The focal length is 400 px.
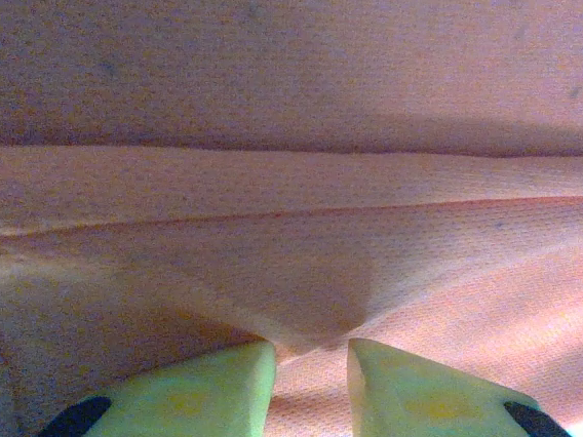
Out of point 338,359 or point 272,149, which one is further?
point 338,359

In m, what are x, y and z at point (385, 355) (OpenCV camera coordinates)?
(0.019, 0.027, 0.079)

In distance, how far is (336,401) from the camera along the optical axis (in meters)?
0.100

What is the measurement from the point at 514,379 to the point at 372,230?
0.091 metres

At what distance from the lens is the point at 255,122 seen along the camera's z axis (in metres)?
0.062

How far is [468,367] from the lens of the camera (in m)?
0.115

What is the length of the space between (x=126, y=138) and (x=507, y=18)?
0.067 m

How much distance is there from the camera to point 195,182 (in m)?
0.063

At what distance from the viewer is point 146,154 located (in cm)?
6.1

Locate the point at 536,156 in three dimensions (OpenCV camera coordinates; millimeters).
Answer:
(55, -14, 88)

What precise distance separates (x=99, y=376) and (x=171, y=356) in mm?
13

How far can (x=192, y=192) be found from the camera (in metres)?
0.063

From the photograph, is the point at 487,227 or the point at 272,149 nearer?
the point at 272,149

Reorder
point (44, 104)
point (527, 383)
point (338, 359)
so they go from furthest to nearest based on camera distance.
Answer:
1. point (527, 383)
2. point (338, 359)
3. point (44, 104)

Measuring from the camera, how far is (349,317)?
88 mm

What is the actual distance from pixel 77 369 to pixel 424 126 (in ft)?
0.252

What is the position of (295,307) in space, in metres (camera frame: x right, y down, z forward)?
(0.001, 0.018, 0.081)

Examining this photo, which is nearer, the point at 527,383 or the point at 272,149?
the point at 272,149

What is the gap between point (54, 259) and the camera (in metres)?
0.061

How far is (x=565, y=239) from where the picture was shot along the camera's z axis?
0.098 m

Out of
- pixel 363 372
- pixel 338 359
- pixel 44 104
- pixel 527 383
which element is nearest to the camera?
pixel 44 104

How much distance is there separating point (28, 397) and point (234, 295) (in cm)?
3.9

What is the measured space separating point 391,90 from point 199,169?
3.5 cm
